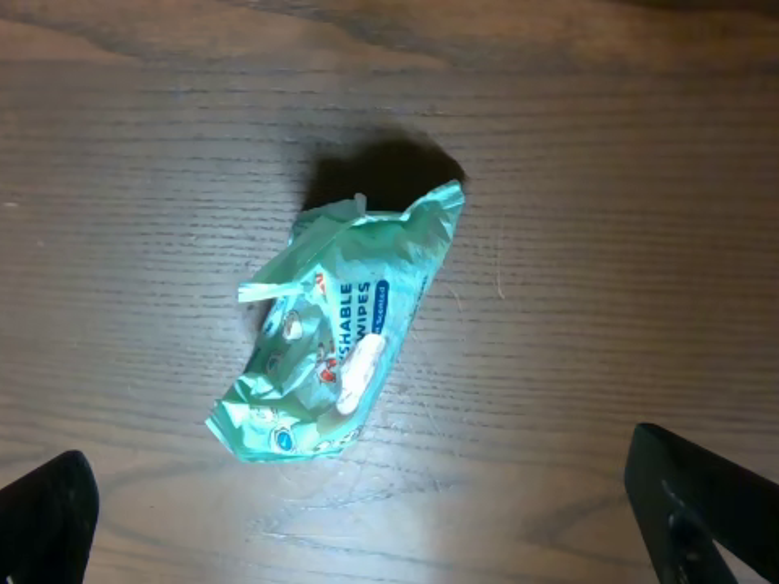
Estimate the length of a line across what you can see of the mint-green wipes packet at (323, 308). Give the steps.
Actual size ≈ 5.3 cm
Endpoints: (255, 276), (402, 345)
Size in pixels = √((402 - 255)² + (345 - 276)²) = 162 px
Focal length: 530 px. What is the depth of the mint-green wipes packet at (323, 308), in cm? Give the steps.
Distance = focal length × actual size / size in pixels = 530 × 5.3 / 162 = 17.3 cm
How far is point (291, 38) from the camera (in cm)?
16.7
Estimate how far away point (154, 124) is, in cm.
18.3
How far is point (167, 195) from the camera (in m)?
0.195
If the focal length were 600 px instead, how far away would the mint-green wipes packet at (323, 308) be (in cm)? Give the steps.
Distance = focal length × actual size / size in pixels = 600 × 5.3 / 162 = 19.6 cm
